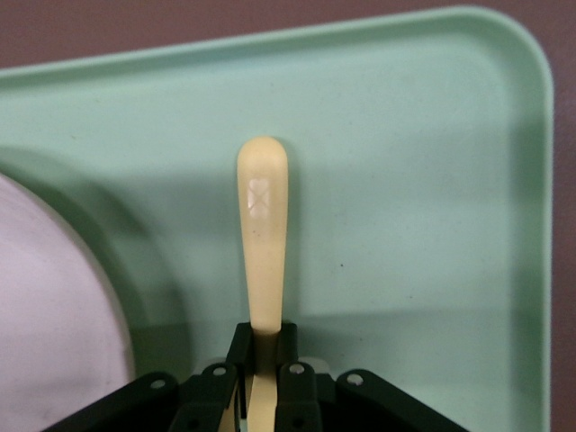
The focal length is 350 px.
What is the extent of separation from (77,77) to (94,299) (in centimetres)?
10.2

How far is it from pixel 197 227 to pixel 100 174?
5.2cm

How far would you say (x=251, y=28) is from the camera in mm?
145

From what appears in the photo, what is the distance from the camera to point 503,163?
5.47 inches

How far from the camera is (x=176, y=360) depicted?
0.168m

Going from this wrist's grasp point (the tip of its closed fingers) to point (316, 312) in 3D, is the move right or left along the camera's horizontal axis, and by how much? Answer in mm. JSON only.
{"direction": "right", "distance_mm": 23}

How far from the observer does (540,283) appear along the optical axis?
0.468 feet

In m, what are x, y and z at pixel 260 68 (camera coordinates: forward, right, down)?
(0.145, -0.012, -0.062)

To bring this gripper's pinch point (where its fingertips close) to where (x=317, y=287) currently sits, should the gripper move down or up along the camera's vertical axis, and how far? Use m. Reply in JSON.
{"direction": "up", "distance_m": 0.029}

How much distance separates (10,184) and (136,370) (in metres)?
0.104

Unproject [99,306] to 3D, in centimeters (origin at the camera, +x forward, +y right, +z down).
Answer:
(16.4, -9.1, 4.2)

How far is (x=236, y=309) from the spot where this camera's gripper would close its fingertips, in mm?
23

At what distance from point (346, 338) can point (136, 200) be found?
11.5 cm

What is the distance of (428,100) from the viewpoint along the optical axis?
13.9cm

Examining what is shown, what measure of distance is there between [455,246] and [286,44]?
109mm

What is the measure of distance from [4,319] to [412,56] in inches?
8.84

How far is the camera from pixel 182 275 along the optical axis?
0.529 feet

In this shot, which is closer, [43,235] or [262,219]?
[262,219]

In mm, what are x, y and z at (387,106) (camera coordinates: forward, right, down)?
(141, 40, -45)

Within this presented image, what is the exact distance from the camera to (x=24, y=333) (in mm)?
171

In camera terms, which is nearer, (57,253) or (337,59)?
(337,59)

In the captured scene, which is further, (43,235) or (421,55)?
(43,235)

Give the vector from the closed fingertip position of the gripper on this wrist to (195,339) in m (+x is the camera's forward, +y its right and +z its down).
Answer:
(0.001, -0.034, -0.002)

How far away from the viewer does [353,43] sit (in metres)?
0.140

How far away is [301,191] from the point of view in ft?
0.492
